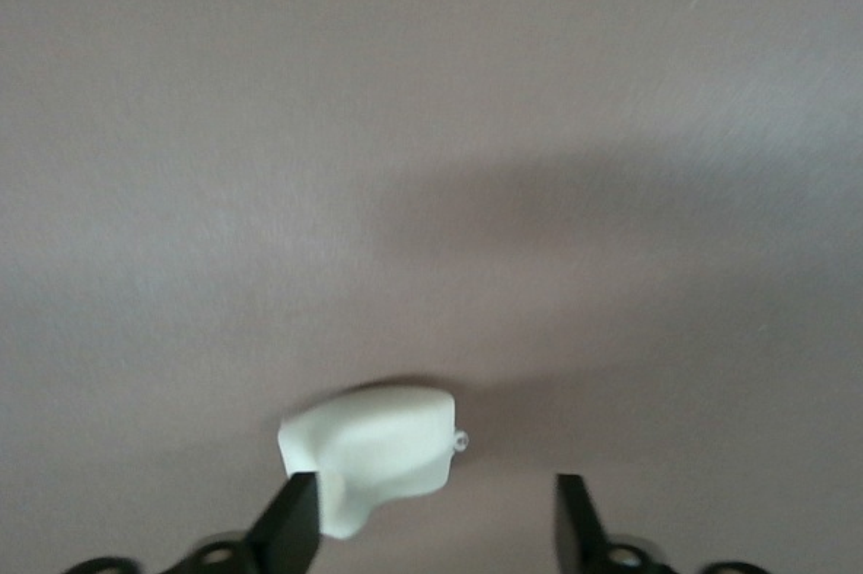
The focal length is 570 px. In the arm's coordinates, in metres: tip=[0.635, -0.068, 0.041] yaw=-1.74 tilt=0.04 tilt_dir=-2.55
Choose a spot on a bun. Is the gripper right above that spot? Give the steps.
Bun: pixel (371, 453)
Going straight down, the gripper lands at: (438, 478)
Offset right in the picture ≈ -0.021 m
Offset up in the picture ≈ 0.013 m
Picture right, in the arm's axes = (cos(yaw), sin(yaw)) = (cos(-1.74), sin(-1.74)) = (-0.168, -0.986)
Picture up, in the arm's axes = (-sin(yaw), cos(yaw)) = (0.986, -0.168)
Move = offset right × picture right + offset up × picture up = -0.021 × (-0.168, -0.986) + 0.013 × (0.986, -0.168) = (0.016, 0.019) m
Goal = tip + move = (0.635, -0.068) + (0.016, 0.019) = (0.651, -0.049) m
Distance to move = √(0.016² + 0.019²) = 0.025 m
Lined up (within 0.02 m)? 0.025 ≥ 0.02, so no
